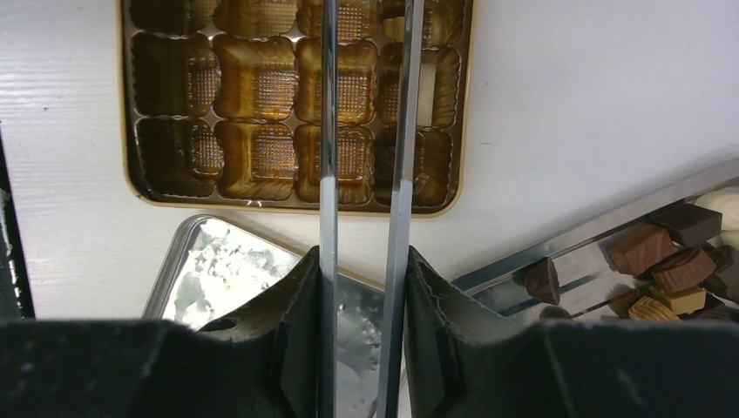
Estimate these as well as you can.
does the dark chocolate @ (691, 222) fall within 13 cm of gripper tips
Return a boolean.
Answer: false
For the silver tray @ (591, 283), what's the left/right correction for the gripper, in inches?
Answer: 6.3 in to the right
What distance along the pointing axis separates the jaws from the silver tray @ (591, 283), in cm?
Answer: 4.6 cm
